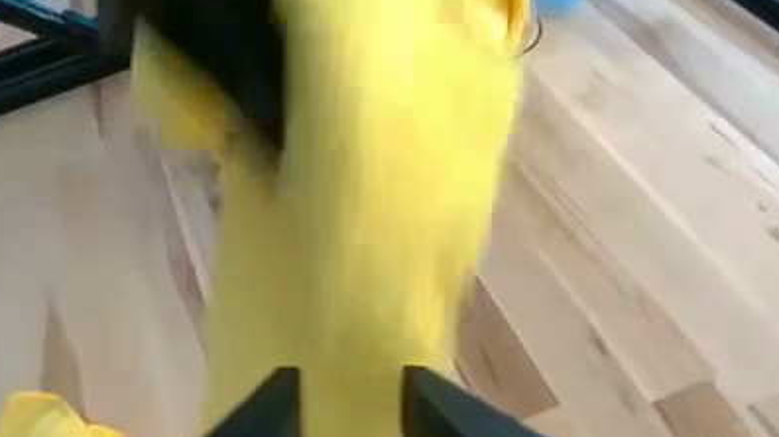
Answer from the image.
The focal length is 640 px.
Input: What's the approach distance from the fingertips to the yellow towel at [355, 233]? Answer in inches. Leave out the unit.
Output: 0.3
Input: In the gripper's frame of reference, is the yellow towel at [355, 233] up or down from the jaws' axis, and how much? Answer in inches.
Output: up 1.0
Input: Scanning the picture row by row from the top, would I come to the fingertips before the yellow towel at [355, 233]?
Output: no
